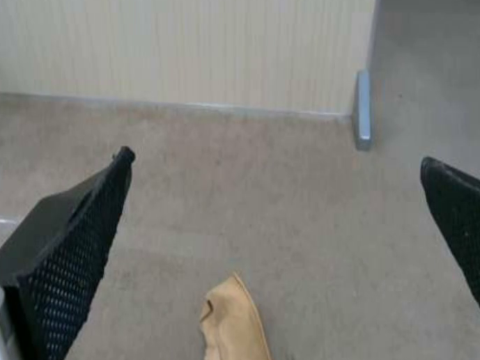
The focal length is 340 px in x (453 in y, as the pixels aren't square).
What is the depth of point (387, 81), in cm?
120.2
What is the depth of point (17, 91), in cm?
101.6
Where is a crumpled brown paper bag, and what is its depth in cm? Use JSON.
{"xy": [235, 335], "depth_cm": 45.4}
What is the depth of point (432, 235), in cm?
67.8
